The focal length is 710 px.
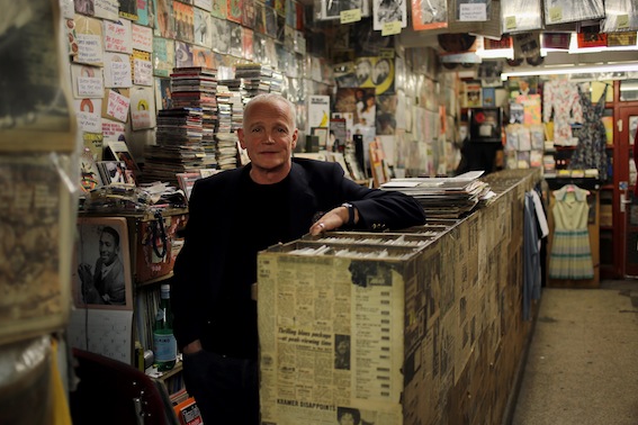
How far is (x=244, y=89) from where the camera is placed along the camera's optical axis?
465cm

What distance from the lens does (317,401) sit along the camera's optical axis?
1602 mm

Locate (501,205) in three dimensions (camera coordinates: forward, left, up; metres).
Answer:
(3.58, -0.92, 0.04)

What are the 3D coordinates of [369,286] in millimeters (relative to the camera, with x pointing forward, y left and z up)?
(1527, -109, -158)

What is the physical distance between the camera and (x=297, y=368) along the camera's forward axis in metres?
1.61

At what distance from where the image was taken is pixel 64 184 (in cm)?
103

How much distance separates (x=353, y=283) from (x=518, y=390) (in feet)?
12.1

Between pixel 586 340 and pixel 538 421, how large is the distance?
223cm

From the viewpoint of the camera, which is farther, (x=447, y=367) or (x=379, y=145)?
(x=379, y=145)

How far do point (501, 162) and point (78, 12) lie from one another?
745 centimetres

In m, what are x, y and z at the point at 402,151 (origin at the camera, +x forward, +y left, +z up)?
(7.40, -0.87, 0.64)

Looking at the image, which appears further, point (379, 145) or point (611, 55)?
point (611, 55)

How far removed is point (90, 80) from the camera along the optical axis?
363 cm

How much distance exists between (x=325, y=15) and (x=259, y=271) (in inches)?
181

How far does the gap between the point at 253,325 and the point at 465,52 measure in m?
5.68

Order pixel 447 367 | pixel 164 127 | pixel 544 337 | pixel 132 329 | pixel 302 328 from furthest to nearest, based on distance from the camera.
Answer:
pixel 544 337
pixel 164 127
pixel 132 329
pixel 447 367
pixel 302 328

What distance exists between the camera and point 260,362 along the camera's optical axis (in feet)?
5.40

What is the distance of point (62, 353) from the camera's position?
3.68 ft

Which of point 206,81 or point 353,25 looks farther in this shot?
point 353,25

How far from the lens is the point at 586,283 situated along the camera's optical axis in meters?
8.94

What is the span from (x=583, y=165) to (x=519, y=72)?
1487mm

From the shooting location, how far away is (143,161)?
13.4 ft

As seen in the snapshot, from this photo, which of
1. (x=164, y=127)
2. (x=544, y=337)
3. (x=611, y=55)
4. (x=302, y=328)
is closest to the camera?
(x=302, y=328)
